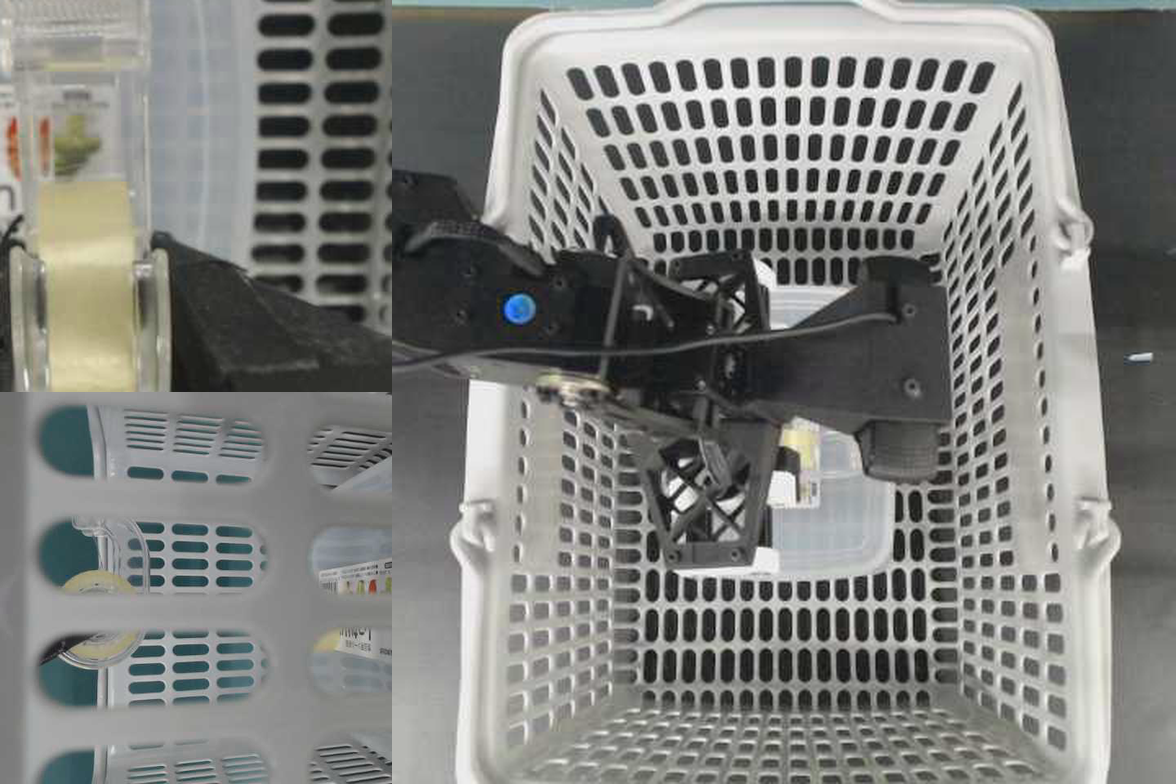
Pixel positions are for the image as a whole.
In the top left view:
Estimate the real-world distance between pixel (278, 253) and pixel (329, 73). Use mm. 85mm
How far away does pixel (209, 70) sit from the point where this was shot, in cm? 30.5cm
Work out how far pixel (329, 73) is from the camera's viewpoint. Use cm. 38.9cm
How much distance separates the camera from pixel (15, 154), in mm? 298mm
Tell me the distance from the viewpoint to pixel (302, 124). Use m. 0.397m
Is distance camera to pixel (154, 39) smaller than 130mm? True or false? False
